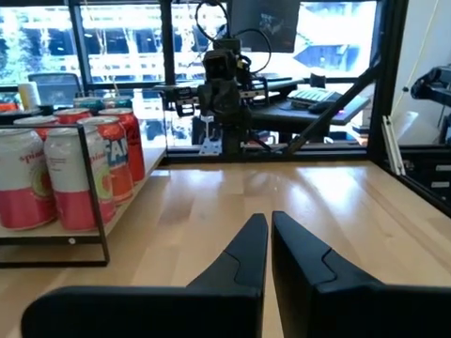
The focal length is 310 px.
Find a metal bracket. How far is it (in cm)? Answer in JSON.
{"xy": [395, 158], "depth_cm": 68.3}
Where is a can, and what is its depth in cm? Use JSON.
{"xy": [8, 146], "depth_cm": 33.9}
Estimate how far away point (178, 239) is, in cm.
43.6
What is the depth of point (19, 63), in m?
3.060
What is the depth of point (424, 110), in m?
2.966
